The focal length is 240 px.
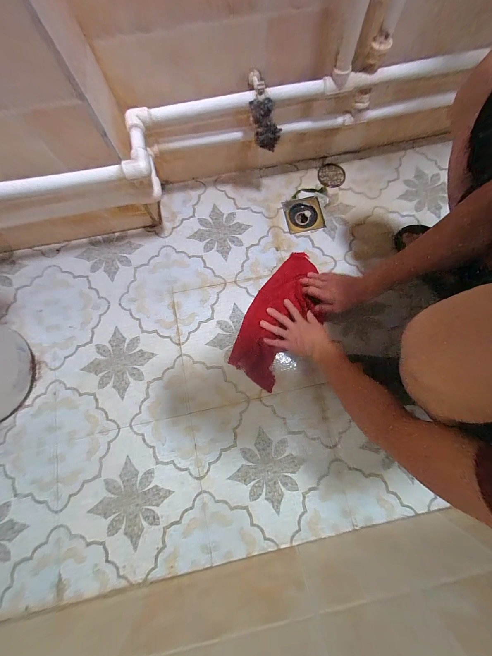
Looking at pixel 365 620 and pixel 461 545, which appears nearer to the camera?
pixel 365 620

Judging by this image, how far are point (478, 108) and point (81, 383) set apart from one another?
83.7 cm

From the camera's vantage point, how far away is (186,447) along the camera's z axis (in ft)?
1.716

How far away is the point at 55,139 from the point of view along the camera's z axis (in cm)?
39.7

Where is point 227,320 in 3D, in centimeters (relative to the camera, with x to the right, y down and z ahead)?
(-4.7, -1.8, 59.3)

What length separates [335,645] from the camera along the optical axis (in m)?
0.301

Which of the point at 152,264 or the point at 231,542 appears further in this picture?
the point at 152,264

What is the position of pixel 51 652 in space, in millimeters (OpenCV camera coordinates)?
(-308, 513, 373)

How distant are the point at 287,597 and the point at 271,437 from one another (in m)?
0.239

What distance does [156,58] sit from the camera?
414 millimetres

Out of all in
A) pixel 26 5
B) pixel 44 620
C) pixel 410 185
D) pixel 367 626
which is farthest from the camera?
pixel 410 185

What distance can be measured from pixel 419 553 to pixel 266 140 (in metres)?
0.853

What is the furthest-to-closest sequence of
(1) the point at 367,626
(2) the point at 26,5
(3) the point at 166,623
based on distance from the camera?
(3) the point at 166,623 > (1) the point at 367,626 > (2) the point at 26,5

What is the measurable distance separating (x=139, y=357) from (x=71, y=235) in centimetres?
36.6

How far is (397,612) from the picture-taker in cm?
32.4

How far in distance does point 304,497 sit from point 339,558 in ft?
0.339

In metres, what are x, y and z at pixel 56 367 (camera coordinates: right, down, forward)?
(-0.443, 0.093, 0.552)

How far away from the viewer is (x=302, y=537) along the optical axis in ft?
1.592

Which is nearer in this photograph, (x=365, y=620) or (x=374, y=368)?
(x=365, y=620)

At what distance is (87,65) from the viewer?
366mm

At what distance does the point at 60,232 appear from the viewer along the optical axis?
591 millimetres

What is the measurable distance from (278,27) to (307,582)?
957 mm

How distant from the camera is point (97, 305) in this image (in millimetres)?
591
